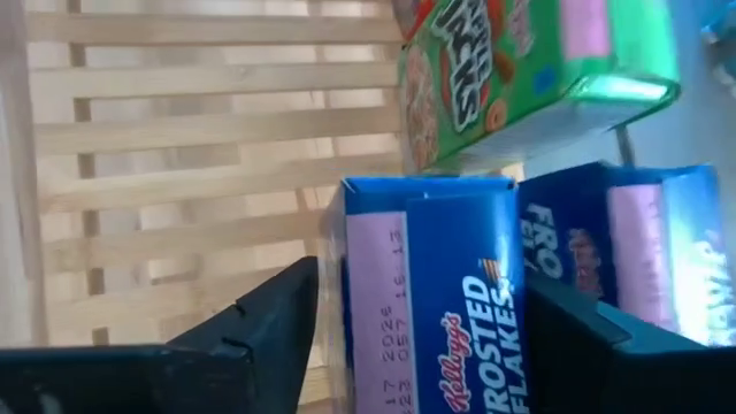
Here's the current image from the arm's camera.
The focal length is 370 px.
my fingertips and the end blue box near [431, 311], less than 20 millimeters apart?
no
